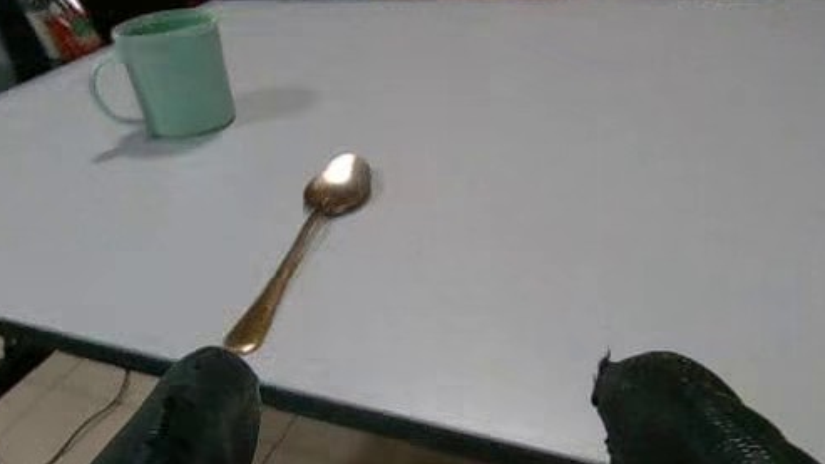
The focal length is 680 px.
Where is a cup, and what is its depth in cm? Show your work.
Position in the image: (169, 51)
Endpoints: (145, 16), (170, 136)
Size in pixels = sqrt((170 - 145)^2 + (136 - 16)^2) = 123 px
Actual size ≈ 9.8 cm
Depth = focal length * actual size / size in pixels = 680 * 9.8 / 123 = 54.2 cm
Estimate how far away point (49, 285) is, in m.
0.39
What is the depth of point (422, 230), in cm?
38.6
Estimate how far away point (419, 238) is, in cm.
38.0
